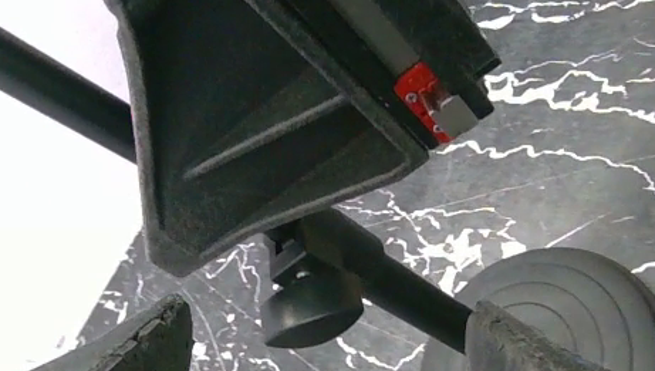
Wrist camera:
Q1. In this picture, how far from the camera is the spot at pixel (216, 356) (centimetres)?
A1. 43.4 cm.

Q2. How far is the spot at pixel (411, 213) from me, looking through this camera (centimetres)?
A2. 36.3 cm.

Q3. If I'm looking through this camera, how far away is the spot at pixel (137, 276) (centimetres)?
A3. 60.4 cm.

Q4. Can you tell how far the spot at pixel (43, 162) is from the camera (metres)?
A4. 0.627 m.

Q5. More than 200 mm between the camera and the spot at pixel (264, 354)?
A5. Yes.

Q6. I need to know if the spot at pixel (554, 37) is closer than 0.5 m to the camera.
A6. Yes.

